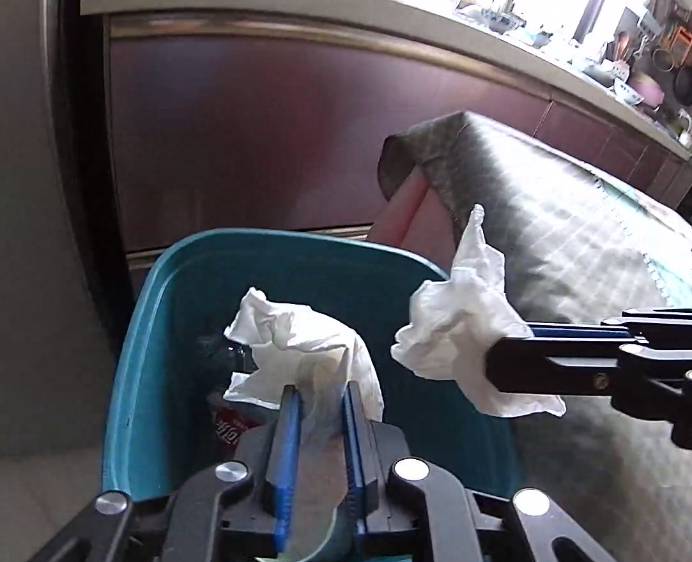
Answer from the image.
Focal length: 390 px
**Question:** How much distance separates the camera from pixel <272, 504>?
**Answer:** 6.6 centimeters

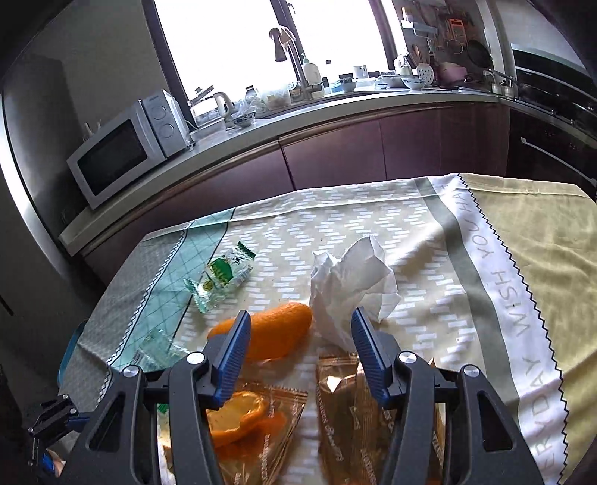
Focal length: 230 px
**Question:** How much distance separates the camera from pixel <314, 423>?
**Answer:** 11.9 centimeters

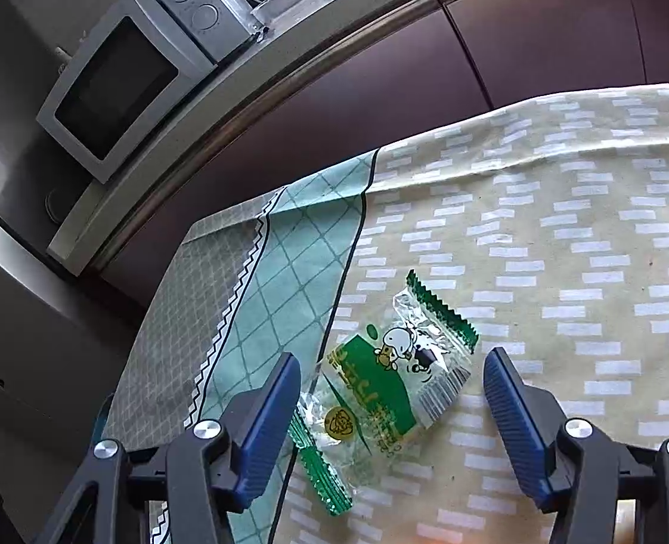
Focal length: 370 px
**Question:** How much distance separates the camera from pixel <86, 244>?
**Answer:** 54.4 centimeters

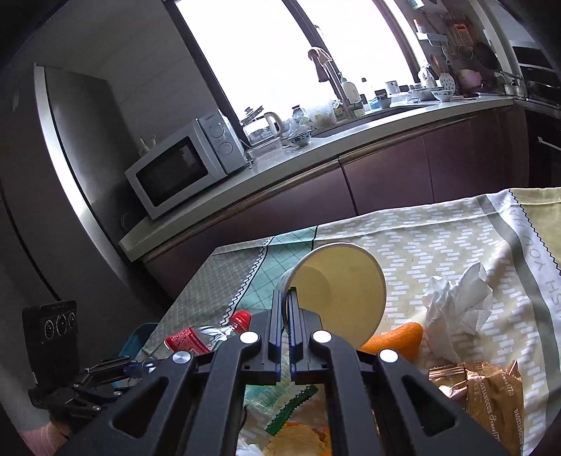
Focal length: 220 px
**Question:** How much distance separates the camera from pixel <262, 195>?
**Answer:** 58.8 centimeters

